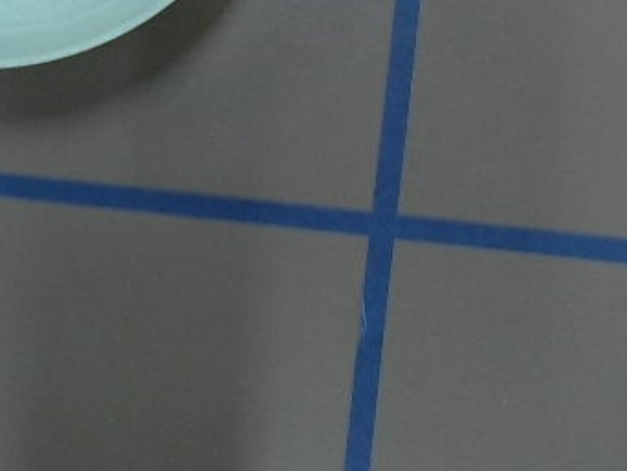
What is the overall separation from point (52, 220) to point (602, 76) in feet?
0.755

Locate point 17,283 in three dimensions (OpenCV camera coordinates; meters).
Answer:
(-0.120, 0.020, 0.339)

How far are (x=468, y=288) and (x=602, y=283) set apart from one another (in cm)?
5.2

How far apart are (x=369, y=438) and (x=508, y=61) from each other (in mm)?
161

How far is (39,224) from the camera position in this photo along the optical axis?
1.113 ft

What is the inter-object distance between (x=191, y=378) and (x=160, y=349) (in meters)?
0.017

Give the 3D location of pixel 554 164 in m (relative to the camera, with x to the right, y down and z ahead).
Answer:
(0.096, -0.029, 0.345)

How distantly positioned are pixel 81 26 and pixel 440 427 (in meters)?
0.212

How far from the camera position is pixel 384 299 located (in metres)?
0.344

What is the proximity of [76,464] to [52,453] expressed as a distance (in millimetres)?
11

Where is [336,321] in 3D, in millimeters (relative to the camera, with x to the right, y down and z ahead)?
(9, 34, 343)

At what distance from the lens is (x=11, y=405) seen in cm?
34.0

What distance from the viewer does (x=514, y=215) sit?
345mm

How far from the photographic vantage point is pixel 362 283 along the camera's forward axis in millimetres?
343

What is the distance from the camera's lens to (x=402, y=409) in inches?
13.56

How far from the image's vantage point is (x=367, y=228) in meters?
0.343

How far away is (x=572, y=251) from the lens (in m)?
0.346

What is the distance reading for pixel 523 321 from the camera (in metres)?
0.345
